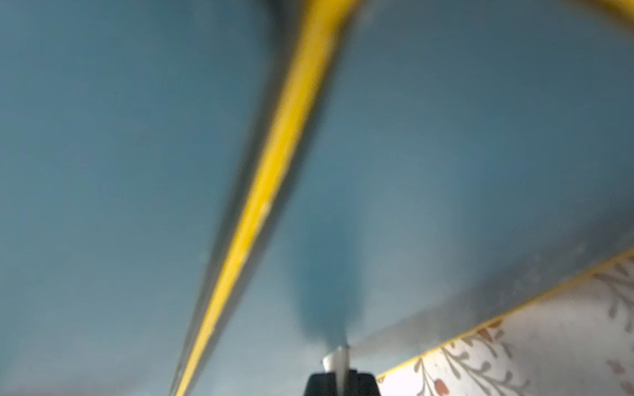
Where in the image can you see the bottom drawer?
[533, 136]

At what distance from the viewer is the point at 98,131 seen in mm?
33

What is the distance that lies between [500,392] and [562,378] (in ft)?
0.064

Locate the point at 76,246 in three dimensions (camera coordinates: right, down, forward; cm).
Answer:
(-2.5, 0.5, 4.1)

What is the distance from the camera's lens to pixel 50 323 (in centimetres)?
5.2

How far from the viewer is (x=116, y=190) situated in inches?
1.46

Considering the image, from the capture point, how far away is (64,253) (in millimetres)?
42

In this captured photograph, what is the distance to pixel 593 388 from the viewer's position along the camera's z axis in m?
0.076

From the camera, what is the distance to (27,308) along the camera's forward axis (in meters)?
0.049

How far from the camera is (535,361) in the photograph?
8.9cm

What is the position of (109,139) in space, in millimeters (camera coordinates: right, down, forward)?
(-18, -5, 34)

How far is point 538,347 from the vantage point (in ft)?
0.290
